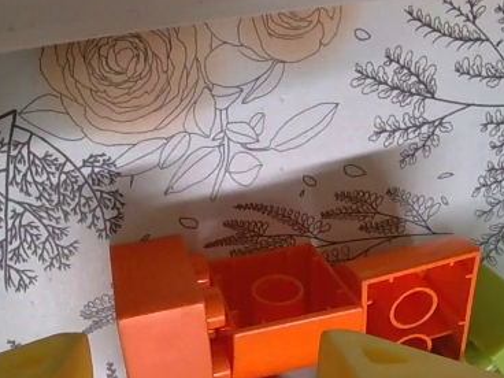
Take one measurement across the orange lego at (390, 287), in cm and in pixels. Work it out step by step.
Physical size ≈ 3.5 cm
Edges: (342, 279), (472, 301)
Size in pixels = √((472 - 342)² + (301 - 279)²) = 132 px
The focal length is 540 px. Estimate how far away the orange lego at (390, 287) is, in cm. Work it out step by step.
Distance from the camera = focal length · physical size / size in pixels = 540 · 3.5 / 132 = 14.3 cm
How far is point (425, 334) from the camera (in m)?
0.14
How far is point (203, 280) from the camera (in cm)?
13.0
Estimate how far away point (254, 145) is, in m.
0.14
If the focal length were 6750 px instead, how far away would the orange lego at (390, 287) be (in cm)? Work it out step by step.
Distance from the camera = focal length · physical size / size in pixels = 6750 · 3.5 / 132 = 179.0 cm
